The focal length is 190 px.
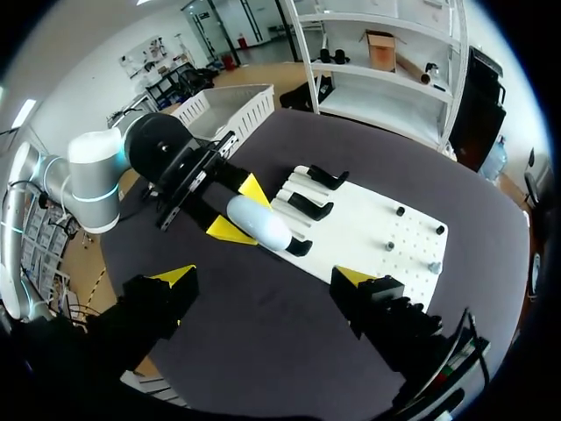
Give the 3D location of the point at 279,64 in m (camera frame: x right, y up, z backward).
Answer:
(0.179, 2.678, -2.800)

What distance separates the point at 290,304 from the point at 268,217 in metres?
0.16

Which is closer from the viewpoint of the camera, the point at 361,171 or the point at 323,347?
the point at 323,347

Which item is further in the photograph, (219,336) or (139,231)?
(139,231)

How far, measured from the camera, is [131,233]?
0.39m

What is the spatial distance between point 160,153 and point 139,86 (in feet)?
14.53

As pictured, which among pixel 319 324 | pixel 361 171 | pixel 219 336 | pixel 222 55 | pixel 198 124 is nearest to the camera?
pixel 319 324

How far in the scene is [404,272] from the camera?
19.2 centimetres

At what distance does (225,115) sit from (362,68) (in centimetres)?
103.4

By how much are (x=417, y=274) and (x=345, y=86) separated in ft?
6.38

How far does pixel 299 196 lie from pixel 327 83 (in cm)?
183.4

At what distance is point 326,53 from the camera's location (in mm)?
986

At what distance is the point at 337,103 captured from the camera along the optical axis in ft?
4.59

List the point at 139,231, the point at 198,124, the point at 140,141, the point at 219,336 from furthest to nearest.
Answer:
the point at 198,124 → the point at 139,231 → the point at 219,336 → the point at 140,141

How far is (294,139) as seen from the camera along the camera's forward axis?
1.275 feet

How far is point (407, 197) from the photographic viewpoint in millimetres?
248

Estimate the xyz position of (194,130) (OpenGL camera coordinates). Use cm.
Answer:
(-25.7, 25.3, -55.9)

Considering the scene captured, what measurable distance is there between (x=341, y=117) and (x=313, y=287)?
1593mm

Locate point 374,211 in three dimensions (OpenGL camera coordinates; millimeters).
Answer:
(159, -11, -250)

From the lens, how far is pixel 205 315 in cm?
24.3

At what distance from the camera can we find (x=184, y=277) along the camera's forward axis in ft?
0.27

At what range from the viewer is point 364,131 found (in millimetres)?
350

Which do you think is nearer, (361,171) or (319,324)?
(319,324)
